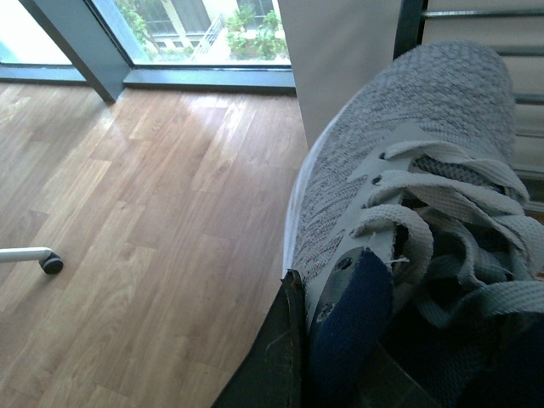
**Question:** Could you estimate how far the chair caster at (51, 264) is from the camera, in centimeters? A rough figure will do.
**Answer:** The depth is 97 centimeters.

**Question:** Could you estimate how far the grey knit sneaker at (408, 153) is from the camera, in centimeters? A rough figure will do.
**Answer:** The depth is 11 centimeters.

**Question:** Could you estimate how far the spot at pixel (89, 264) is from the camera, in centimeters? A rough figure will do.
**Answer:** The depth is 98 centimeters.

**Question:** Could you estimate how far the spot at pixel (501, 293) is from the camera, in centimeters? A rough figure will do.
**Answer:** The depth is 8 centimeters.

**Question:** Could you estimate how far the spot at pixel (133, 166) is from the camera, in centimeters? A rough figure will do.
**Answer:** The depth is 116 centimeters.

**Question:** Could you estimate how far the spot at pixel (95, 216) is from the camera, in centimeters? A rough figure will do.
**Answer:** The depth is 108 centimeters.

